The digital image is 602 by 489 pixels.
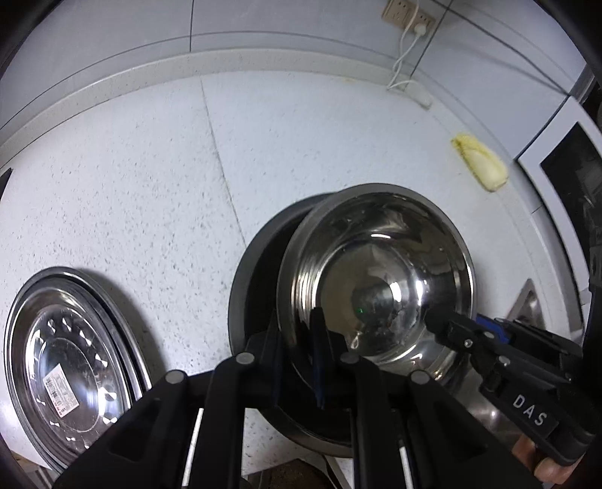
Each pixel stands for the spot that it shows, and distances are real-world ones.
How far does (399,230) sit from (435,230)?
2.6 centimetres

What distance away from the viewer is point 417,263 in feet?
0.468

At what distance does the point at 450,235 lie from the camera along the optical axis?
0.419ft

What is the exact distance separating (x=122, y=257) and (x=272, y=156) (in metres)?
0.181

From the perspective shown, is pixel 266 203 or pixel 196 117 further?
pixel 196 117

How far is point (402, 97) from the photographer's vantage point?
435mm

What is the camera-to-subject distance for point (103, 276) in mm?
142

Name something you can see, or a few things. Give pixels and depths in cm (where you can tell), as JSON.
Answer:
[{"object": "countertop", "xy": [150, 169], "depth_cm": 19.4}, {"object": "plate", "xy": [64, 372]}, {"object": "held bowl", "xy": [376, 278], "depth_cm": 14.4}]

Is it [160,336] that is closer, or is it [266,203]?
[160,336]

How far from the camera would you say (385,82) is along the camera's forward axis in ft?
1.421

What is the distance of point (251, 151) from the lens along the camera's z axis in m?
0.231

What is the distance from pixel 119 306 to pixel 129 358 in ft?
0.139

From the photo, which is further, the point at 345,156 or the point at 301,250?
the point at 345,156

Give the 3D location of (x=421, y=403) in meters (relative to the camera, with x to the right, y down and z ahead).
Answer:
(0.037, 0.046, 0.052)

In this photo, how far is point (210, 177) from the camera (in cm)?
20.6

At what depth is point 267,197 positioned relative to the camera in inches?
8.23

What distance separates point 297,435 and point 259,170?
224mm

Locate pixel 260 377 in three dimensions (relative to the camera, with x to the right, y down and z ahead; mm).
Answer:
(-13, 43, 70)
